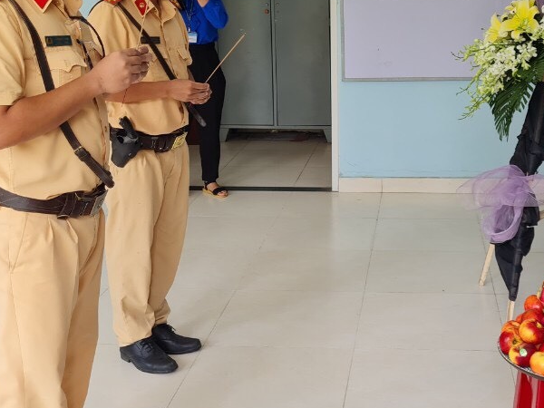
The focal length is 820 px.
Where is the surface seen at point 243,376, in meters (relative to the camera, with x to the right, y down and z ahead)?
(-0.10, 0.61, 3.02)

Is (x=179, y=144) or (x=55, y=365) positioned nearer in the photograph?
(x=55, y=365)

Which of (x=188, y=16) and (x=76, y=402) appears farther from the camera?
(x=188, y=16)

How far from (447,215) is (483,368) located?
1944 mm

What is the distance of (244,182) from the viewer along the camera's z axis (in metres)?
5.72

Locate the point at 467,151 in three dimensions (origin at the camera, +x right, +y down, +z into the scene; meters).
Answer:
(1.26, -0.33, 5.16)

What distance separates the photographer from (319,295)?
3.71 meters

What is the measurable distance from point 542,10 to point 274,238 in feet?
7.15

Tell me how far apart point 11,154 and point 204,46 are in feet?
12.2

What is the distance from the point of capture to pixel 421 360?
9.98ft

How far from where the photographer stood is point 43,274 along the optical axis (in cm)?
199

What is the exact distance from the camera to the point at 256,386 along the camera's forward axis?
294 cm

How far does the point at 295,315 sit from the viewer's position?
3.50 m

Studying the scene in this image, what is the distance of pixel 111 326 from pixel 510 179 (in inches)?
68.4

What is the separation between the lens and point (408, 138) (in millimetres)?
5231

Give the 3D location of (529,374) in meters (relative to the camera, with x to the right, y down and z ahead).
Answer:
(0.61, 0.41, 1.93)

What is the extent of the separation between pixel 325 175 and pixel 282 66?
157cm

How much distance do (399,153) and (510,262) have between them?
230 centimetres

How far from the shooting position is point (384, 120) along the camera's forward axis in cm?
522

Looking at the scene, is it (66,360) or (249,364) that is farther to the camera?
(249,364)

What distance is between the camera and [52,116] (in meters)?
1.90

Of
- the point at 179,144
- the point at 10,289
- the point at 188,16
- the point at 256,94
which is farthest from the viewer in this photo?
the point at 256,94

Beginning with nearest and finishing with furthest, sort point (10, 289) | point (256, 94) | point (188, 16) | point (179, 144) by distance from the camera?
point (10, 289)
point (179, 144)
point (188, 16)
point (256, 94)
